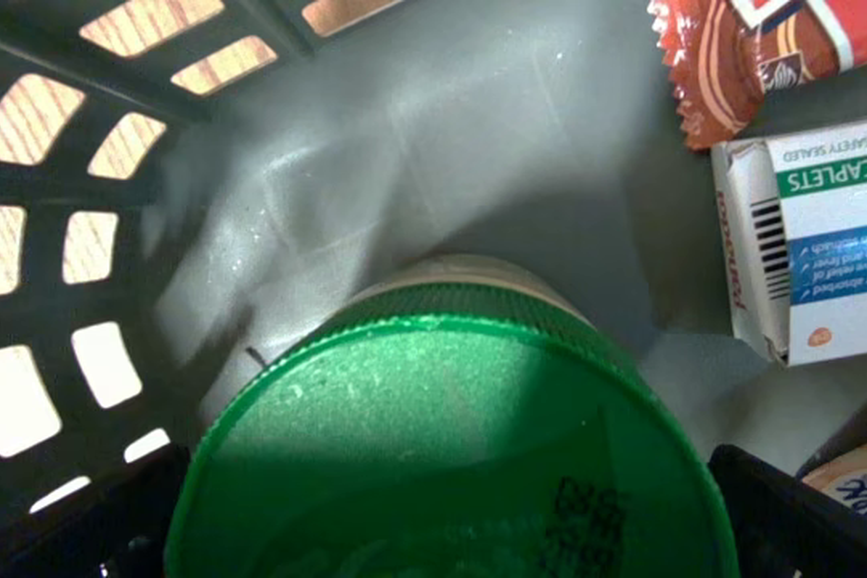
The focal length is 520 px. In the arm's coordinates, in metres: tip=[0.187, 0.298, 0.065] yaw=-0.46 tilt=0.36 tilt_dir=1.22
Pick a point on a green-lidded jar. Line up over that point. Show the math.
Green-lidded jar: pixel (451, 443)
Where the gripper would land: (450, 393)
Error right in the picture: about 0.003 m
Error up in the picture: about 0.019 m (measured parallel to the ground, though from here the point appears below the landing spot)
Picture right, in the arm's axes = (cos(yaw), sin(yaw)) = (cos(-0.46), sin(-0.46)) = (0.896, -0.444)
Picture up, in the arm's axes = (-sin(yaw), cos(yaw)) = (0.444, 0.896)
Move = error right * picture right + error up * picture up = 0.003 * (0.896, -0.444) + 0.019 * (0.444, 0.896) = (0.011, 0.016) m
Target = tip + move = (0.187, 0.298) + (0.011, 0.016) = (0.198, 0.314) m
Distance to move = sqrt(0.011^2 + 0.016^2) = 0.019 m
Already lined up (within 0.02 m)? 0.019 < 0.02, so yes
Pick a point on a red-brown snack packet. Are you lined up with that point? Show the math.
Red-brown snack packet: pixel (748, 47)
Where the gripper would land: (450, 393)
Error right in the picture: about 0.063 m
Error up in the picture: about 0.084 m
Picture right, in the arm's axes = (cos(yaw), sin(yaw)) = (cos(-0.46), sin(-0.46)) = (0.896, -0.444)
Picture up, in the arm's axes = (-sin(yaw), cos(yaw)) = (0.444, 0.896)
Move = error right * picture right + error up * picture up = 0.063 * (0.896, -0.444) + 0.084 * (0.444, 0.896) = (0.094, 0.047) m
Target = tip + move = (0.187, 0.298) + (0.094, 0.047) = (0.281, 0.345) m
Distance to move = sqrt(0.094^2 + 0.047^2) = 0.105 m
Lined up (within 0.02 m)? 0.105 >= 0.02, so no
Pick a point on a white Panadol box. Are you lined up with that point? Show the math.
White Panadol box: pixel (837, 195)
Where the gripper would land: (450, 393)
Error right in the picture: about 0.079 m
Error up in the picture: about 0.052 m
Picture right, in the arm's axes = (cos(yaw), sin(yaw)) = (cos(-0.46), sin(-0.46)) = (0.896, -0.444)
Picture up, in the arm's axes = (-sin(yaw), cos(yaw)) = (0.444, 0.896)
Move = error right * picture right + error up * picture up = 0.079 * (0.896, -0.444) + 0.052 * (0.444, 0.896) = (0.094, 0.012) m
Target = tip + move = (0.187, 0.298) + (0.094, 0.012) = (0.281, 0.310) m
Distance to move = sqrt(0.094^2 + 0.012^2) = 0.095 m
Lined up (within 0.02 m)? 0.095 >= 0.02, so no
